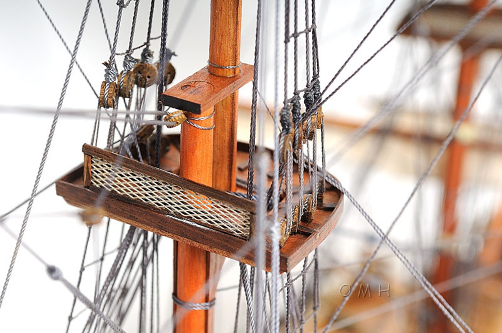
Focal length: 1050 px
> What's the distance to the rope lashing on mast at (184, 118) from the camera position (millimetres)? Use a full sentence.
As far as I can tell, the rope lashing on mast at (184, 118) is 274 millimeters from the camera.
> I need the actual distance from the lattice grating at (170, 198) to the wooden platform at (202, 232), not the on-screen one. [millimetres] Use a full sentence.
distance from the lattice grating at (170, 198) to the wooden platform at (202, 232) is roughly 12 millimeters
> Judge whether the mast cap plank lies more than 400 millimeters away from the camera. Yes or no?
no
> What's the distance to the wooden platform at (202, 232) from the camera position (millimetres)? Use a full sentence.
The camera sees the wooden platform at (202, 232) at a depth of 275 millimeters.
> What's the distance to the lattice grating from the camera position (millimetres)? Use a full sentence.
Looking through the camera, the lattice grating is about 277 millimeters away.
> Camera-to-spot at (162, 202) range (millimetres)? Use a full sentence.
The image puts the spot at (162, 202) at a depth of 278 millimeters.
